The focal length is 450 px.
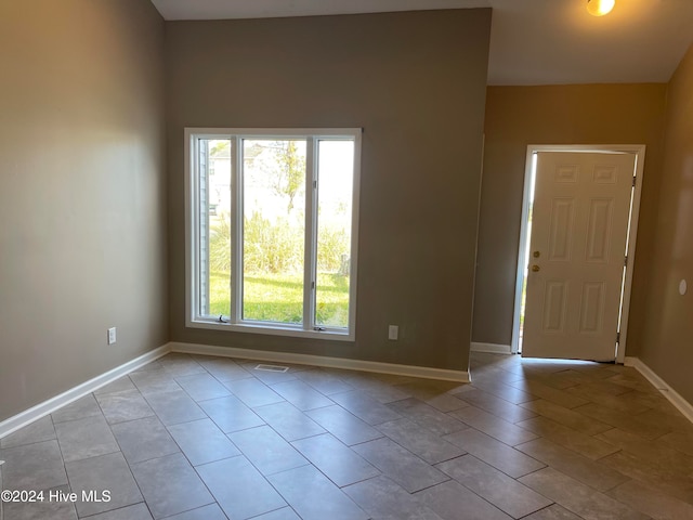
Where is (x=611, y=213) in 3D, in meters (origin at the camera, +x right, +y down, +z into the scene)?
(2.49, -0.43, 4.21)

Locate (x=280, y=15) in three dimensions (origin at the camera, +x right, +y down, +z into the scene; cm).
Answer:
(-54, -202, 371)

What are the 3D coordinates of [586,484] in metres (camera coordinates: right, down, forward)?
(1.25, 1.17, 2.34)

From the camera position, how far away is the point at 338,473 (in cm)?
235

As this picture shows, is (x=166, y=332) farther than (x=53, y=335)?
Yes

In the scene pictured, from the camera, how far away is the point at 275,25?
12.3ft

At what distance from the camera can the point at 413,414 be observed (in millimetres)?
3084

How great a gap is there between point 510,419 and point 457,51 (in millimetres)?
2752

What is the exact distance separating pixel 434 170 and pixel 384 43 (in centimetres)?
109

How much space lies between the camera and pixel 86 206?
3146 mm

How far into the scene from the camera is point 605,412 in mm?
3250

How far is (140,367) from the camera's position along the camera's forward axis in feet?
12.4

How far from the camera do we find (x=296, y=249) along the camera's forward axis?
13.3 feet

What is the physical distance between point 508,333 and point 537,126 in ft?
6.69

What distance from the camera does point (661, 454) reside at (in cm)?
269

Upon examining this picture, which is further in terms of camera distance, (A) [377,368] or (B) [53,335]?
(A) [377,368]

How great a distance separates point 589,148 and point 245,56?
10.6ft

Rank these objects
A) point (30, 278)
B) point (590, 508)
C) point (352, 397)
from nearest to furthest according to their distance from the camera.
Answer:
1. point (590, 508)
2. point (30, 278)
3. point (352, 397)

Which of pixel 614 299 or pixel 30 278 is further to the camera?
pixel 614 299

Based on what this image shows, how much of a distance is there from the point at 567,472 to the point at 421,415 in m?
0.94

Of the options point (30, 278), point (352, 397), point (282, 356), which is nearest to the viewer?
point (30, 278)

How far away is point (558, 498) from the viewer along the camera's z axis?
2205 mm

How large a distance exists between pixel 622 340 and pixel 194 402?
3.89 metres
